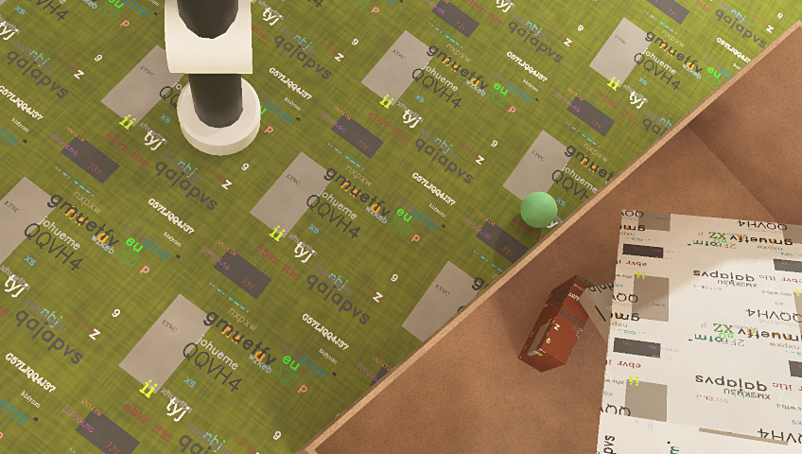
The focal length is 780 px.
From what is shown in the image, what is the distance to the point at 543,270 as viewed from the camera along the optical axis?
0.857m

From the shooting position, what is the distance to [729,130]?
895 mm

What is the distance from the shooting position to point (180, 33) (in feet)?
2.122

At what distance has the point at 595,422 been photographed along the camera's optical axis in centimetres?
81.7

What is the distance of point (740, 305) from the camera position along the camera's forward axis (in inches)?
26.89

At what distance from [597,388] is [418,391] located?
0.193 metres

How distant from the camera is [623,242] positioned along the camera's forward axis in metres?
0.770

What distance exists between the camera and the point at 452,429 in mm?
790

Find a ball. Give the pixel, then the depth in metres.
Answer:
(538, 209), 0.839 metres

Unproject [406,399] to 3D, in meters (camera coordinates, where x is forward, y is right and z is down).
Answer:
(0.791, 0.005, 0.175)

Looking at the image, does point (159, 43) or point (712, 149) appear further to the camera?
point (712, 149)

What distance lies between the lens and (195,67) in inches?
26.34

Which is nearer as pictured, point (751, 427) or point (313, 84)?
point (751, 427)

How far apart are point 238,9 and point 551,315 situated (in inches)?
16.41

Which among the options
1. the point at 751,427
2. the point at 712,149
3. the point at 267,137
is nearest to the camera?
the point at 751,427

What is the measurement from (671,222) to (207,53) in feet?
1.568

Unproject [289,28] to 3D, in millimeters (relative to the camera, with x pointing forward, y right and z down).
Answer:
(895, -127, -227)

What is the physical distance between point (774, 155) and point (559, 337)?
1.100ft
